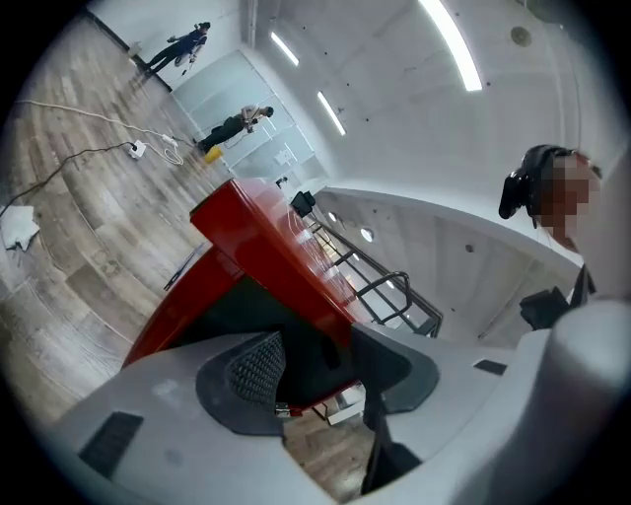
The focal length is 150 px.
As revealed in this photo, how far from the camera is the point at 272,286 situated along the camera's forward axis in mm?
63

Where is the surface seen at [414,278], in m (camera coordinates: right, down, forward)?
(4.192, 1.242, 5.868)

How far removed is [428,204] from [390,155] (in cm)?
245.3

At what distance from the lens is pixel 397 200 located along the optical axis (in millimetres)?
2342

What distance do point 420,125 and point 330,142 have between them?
2.84 m

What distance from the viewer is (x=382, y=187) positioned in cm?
278.0

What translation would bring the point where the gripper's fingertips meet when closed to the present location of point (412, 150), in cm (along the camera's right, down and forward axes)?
(214.0, -235.4, 261.8)

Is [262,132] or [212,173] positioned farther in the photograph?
[262,132]

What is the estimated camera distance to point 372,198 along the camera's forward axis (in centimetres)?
302.6

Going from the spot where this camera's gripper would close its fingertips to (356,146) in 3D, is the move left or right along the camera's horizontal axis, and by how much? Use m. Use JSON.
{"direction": "right", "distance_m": 1.162}

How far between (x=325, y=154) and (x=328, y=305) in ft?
17.44

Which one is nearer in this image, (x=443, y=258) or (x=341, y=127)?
(x=341, y=127)

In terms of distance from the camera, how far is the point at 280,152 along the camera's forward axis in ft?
12.83

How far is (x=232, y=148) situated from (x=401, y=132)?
4.36m

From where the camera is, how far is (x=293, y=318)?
79mm

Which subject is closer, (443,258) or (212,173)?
(212,173)

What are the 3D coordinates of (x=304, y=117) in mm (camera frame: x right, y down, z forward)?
(-450, -4018, 3642)

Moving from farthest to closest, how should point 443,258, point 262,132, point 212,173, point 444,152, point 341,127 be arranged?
point 443,258 > point 262,132 > point 341,127 > point 444,152 > point 212,173

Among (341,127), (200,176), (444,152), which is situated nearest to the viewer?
(200,176)

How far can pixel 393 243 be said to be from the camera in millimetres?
5805

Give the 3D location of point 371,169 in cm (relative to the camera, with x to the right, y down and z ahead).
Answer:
(157.0, -245.1, 405.3)

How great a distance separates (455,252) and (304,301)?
4985 millimetres

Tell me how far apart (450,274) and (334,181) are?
487.4cm

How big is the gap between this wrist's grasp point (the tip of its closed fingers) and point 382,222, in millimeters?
6103

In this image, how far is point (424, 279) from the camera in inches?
206.90

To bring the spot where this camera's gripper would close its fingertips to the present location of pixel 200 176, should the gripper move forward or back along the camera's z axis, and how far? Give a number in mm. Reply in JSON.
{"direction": "forward", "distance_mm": 1256}

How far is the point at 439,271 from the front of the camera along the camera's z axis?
427.6 cm
